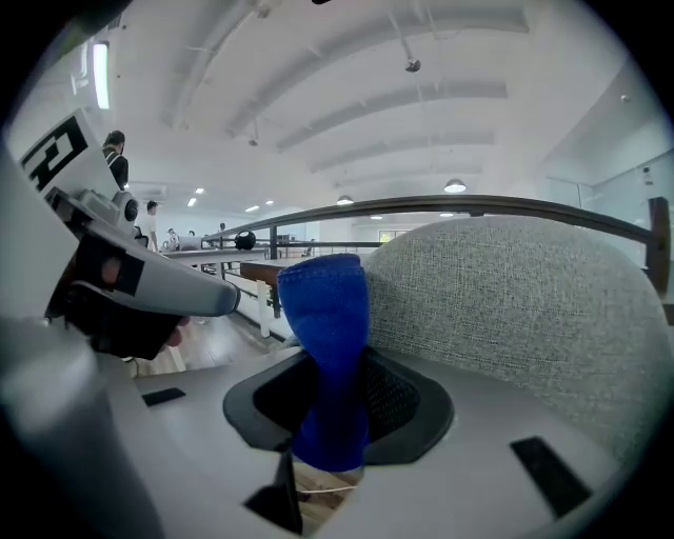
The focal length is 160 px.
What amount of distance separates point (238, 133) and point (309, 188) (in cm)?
319.1

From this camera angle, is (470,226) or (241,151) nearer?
(470,226)

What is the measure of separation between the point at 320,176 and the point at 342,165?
1.116 m

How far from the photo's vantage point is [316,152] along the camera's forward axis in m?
4.092

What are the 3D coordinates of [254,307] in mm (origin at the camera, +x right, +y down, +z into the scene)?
(-934, 453, 1653)

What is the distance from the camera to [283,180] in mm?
4771

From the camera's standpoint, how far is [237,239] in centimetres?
110.0

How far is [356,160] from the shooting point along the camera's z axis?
437.6 centimetres

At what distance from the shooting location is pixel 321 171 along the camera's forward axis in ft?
16.553

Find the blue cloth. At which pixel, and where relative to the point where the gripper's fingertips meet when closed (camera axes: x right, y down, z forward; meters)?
(326, 337), offset (0.001, -0.016, -0.025)

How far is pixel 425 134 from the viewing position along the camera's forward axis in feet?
9.730

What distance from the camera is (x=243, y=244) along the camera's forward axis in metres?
1.132

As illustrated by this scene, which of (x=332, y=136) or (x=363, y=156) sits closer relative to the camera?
(x=332, y=136)

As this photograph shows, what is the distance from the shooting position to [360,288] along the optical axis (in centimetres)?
9.0

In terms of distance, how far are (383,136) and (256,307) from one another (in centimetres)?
468.4

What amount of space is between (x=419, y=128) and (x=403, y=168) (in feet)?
5.387

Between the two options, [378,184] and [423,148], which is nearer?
[423,148]

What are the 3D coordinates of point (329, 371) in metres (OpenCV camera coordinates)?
(-0.005, 0.059, 0.082)
